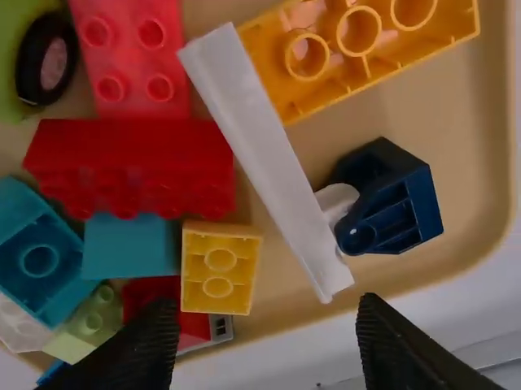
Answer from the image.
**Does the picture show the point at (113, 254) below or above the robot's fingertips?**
Above

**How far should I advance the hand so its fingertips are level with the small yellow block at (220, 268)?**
3.4 cm

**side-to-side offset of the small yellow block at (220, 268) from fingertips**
Left 2.0 cm

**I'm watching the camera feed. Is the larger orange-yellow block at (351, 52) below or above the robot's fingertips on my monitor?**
Above

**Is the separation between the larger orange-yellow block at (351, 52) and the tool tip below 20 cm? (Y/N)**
Y

